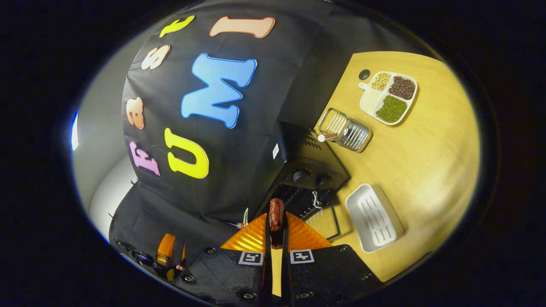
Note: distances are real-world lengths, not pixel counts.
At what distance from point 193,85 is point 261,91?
0.317 m

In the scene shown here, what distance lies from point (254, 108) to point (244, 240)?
54.6cm

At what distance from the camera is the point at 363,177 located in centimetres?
27.5

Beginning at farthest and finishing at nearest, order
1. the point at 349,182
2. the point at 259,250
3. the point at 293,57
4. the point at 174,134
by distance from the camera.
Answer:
1. the point at 174,134
2. the point at 293,57
3. the point at 349,182
4. the point at 259,250

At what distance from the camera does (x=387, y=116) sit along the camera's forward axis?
21.6cm

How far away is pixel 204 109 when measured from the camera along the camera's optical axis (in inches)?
20.72

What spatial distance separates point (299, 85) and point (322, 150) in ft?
1.058

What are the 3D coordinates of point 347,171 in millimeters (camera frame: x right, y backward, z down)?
(204, -335, 47)

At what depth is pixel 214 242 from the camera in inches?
31.33

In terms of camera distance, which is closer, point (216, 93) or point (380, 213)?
point (380, 213)

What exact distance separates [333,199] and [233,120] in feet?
1.706

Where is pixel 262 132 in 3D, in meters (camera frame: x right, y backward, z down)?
(-0.050, -0.597, -0.120)

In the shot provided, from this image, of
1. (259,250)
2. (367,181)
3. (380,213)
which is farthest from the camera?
(367,181)

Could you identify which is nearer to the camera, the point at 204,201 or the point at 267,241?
the point at 267,241

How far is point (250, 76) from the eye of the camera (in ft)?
1.471

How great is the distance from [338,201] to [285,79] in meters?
0.520

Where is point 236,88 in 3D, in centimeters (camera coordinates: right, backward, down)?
(-15.3, -48.2, -31.6)

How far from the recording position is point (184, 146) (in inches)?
24.39

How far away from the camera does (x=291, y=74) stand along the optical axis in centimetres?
44.0

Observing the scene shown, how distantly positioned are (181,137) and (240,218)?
2.358 ft

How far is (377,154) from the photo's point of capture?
0.248 meters

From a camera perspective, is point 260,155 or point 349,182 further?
point 260,155

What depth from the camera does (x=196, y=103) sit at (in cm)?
50.5
